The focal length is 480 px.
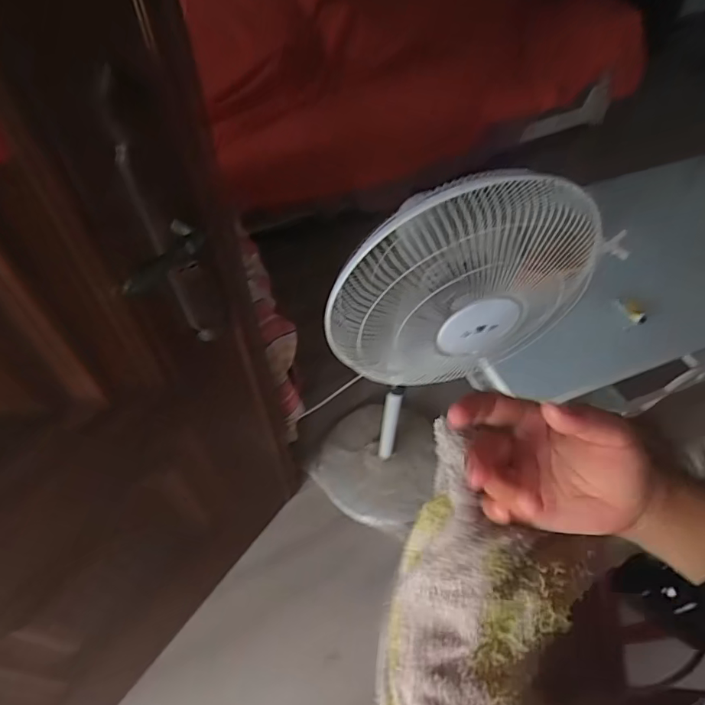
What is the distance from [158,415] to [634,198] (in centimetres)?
112.2

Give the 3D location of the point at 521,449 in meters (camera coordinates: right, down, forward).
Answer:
(0.107, 0.062, 0.309)

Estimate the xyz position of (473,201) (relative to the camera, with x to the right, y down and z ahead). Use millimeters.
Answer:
(146, -182, 584)

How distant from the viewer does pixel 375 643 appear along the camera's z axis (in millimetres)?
1226

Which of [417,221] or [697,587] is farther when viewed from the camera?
[417,221]

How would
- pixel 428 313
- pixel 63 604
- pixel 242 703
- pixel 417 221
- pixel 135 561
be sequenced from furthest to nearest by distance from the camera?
pixel 242 703 > pixel 135 561 > pixel 63 604 > pixel 428 313 > pixel 417 221

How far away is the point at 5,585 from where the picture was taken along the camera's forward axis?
0.69 meters

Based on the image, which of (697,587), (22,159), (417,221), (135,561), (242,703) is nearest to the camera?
(697,587)

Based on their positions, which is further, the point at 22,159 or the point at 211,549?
the point at 211,549

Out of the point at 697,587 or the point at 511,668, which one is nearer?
the point at 511,668

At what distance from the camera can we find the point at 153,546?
969mm

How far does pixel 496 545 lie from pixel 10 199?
528mm

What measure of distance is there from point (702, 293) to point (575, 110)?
1477 millimetres

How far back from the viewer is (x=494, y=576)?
0.29 meters

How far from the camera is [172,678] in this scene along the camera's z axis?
45.21 inches

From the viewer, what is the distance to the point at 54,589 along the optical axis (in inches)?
30.62

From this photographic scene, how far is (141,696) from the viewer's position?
3.649ft

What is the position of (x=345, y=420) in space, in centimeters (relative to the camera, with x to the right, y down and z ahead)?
(-2.2, 20.8, 148.7)

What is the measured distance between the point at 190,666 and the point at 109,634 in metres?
0.29

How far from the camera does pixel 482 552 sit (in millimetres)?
294

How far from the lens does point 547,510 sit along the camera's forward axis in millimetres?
310

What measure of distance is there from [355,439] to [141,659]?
0.77 meters
